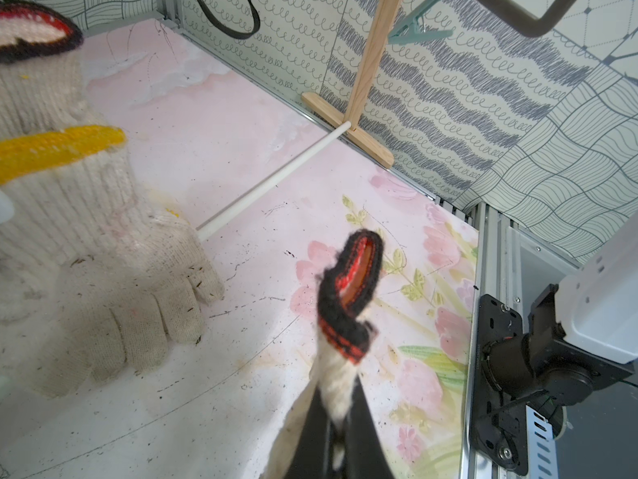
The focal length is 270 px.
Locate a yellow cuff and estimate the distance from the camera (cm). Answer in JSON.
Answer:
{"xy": [58, 150], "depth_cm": 13.4}

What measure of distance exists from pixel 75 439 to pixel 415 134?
57.7 cm

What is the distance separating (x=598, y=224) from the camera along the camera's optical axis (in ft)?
1.54

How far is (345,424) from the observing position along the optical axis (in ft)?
0.23

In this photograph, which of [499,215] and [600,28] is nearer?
[600,28]

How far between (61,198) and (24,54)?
0.06 meters

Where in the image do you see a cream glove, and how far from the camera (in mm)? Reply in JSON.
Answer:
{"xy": [339, 376], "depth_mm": 73}

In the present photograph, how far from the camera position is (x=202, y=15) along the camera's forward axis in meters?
0.55

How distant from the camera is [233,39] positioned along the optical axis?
55.8cm

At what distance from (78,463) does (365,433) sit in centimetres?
26.9

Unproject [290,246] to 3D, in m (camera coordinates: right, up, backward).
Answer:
(-0.036, -0.008, -0.363)

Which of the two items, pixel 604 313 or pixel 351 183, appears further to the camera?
pixel 351 183

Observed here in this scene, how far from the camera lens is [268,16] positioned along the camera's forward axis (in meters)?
0.49

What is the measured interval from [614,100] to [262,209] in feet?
1.68

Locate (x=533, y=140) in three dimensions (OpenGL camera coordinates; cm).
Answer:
(35.9, 15.5, -42.9)

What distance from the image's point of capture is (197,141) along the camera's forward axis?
40.1 centimetres

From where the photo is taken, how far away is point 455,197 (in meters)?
0.56

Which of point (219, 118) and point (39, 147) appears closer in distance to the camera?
point (39, 147)

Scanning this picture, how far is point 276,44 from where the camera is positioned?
52.3cm
